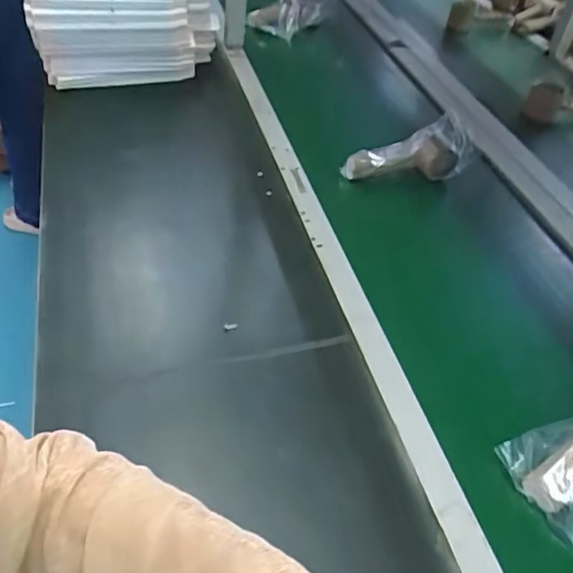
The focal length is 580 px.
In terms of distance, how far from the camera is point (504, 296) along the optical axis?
942mm

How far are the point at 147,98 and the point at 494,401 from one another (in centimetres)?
76.6

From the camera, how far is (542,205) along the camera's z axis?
76.7cm

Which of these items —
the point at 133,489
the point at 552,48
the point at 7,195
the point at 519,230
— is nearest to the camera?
the point at 133,489

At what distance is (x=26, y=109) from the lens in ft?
3.55

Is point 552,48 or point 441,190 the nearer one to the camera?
point 441,190

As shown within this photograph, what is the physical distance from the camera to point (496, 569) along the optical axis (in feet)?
1.41

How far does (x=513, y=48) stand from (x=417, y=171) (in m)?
0.71

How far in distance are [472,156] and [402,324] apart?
0.958 ft

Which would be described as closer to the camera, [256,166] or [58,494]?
[58,494]

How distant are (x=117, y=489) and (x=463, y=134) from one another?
66.0 cm

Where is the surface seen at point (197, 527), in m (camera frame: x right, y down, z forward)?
(-0.044, 0.120, 0.289)

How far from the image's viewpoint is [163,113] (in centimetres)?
93.3

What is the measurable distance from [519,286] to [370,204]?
29.6 centimetres

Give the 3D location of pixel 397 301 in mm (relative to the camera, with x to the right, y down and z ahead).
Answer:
(182, 24, 954)

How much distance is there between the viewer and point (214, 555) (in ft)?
0.90

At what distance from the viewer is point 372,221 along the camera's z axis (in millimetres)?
863

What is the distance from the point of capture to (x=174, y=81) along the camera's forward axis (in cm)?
92.2

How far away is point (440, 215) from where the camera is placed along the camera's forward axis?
2.845 feet

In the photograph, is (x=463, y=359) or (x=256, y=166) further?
(x=463, y=359)

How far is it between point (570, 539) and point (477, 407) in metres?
0.55

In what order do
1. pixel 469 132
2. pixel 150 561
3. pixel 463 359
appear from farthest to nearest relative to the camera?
1. pixel 463 359
2. pixel 469 132
3. pixel 150 561

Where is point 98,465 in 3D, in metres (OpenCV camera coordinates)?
(-0.108, 0.103, 0.333)
